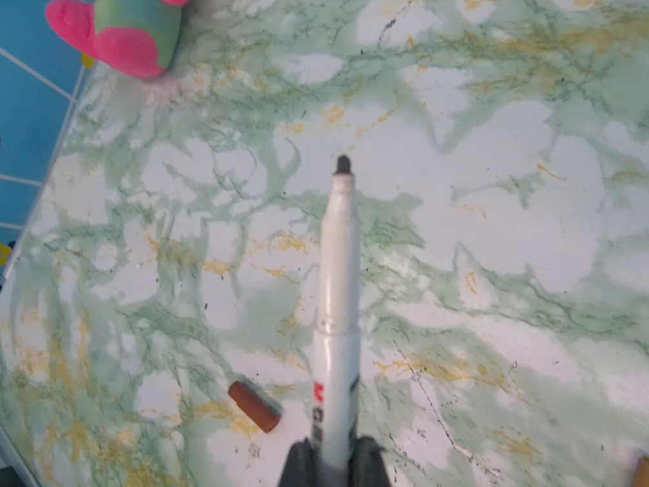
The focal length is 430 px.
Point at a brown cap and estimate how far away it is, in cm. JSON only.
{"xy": [255, 406], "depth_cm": 29.1}
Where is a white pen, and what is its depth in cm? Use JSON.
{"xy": [336, 270], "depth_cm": 8.5}
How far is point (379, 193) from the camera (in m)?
0.286
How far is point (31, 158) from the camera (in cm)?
52.3
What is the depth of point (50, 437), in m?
0.391
